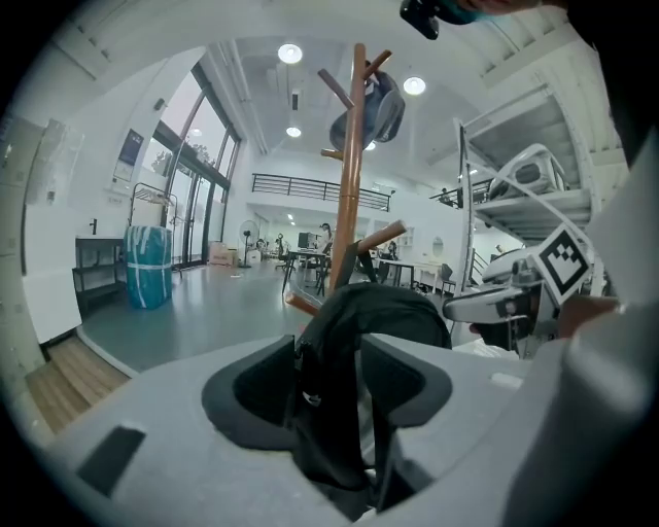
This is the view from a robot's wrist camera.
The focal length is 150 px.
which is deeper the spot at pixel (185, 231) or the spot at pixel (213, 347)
the spot at pixel (185, 231)
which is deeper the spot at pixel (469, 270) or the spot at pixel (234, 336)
the spot at pixel (234, 336)
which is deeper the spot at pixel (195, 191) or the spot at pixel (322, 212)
the spot at pixel (322, 212)
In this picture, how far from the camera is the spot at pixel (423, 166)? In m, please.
roughly 5.02 m
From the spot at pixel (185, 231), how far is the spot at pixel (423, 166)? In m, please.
roughly 7.95 m
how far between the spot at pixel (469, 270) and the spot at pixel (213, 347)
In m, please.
roughly 1.83 m
